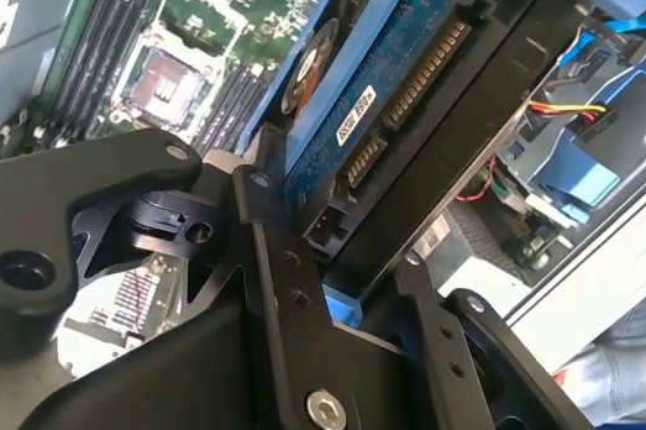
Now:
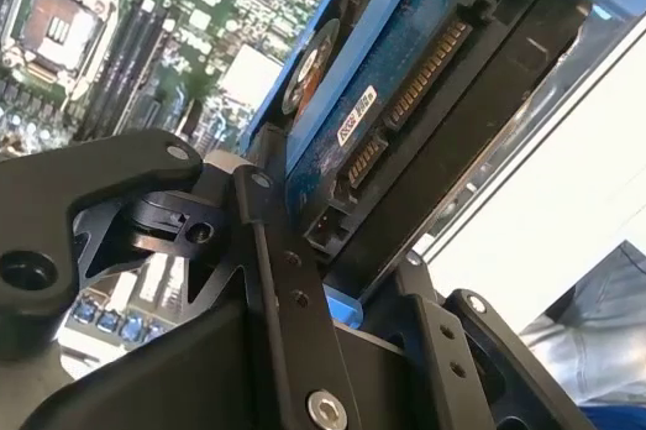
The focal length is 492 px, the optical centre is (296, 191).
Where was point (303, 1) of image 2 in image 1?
hidden
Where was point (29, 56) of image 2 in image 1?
[135, 113]
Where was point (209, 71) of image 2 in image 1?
hidden
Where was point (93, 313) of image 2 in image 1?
hidden
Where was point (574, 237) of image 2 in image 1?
[627, 270]
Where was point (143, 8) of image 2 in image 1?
[248, 69]
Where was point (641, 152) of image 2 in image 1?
out of view
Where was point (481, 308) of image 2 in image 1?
on the gripper
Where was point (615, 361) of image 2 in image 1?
out of view
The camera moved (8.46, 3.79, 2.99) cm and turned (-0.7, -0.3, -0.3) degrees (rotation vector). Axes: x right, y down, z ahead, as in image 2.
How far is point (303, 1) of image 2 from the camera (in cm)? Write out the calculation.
Same point in image 1: hidden, so can't triangulate
Depth ≈ 39.8 cm
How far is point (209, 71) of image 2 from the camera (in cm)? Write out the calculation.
Same point in image 1: hidden, so can't triangulate
Depth ≈ 42.4 cm
